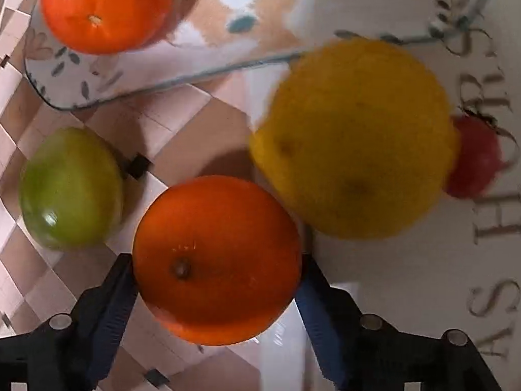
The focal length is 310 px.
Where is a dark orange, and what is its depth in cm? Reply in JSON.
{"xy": [217, 248], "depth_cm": 9.2}
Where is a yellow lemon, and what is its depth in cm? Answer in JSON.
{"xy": [356, 142], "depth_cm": 6.6}
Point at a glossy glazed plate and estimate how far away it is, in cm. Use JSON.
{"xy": [257, 0], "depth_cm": 13.1}
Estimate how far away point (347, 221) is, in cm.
7.4
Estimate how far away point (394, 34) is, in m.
0.091
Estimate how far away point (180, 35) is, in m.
0.146
